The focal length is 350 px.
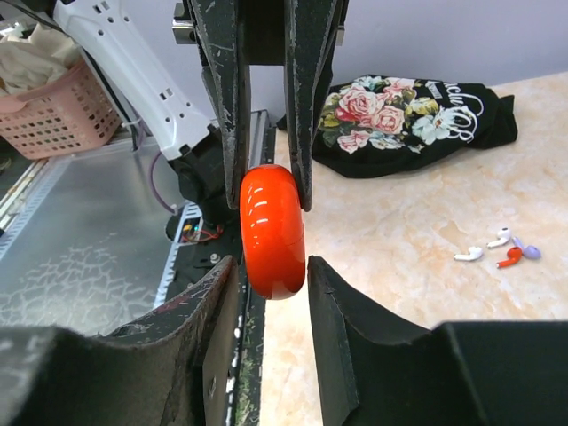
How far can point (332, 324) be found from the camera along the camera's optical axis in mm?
85

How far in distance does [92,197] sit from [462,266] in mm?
658

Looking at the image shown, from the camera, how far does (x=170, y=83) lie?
41.9 centimetres

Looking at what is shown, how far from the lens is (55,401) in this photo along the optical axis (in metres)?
0.035

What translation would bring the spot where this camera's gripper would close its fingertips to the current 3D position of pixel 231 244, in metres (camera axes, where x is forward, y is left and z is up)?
(0.357, 0.073, -0.021)

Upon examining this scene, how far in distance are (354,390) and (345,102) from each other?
1.963 ft

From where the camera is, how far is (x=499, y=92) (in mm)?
616

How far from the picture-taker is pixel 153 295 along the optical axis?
48.1 cm

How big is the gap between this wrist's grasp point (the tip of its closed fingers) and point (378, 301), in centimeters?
28.9

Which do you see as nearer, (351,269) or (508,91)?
(351,269)

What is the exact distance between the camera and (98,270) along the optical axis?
21.18 inches

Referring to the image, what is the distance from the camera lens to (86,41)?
0.371 m

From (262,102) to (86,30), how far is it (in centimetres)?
42.6

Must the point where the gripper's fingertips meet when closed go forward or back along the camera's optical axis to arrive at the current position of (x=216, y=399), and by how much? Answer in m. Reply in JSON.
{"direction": "back", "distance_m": 0.046}

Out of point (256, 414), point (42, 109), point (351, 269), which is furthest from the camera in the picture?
point (42, 109)

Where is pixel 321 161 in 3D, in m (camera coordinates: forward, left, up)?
(0.587, -0.064, 0.091)

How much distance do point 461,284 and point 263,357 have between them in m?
0.239

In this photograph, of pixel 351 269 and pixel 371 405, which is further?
pixel 351 269

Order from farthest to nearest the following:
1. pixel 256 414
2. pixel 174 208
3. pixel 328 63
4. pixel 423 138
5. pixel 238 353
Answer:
pixel 174 208, pixel 423 138, pixel 238 353, pixel 256 414, pixel 328 63

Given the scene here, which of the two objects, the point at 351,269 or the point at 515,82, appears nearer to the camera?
the point at 351,269

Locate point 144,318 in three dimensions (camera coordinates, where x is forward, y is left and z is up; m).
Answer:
(0.085, 0.034, -0.025)

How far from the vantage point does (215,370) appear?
0.101 metres

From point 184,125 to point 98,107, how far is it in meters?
0.498

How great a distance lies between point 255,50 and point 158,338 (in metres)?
0.136

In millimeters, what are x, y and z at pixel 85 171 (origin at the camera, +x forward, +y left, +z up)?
(760, 437, 97)

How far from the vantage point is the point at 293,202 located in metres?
0.112

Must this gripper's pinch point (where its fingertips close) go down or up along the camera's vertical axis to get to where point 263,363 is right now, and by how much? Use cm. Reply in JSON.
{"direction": "down", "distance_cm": 14.4}
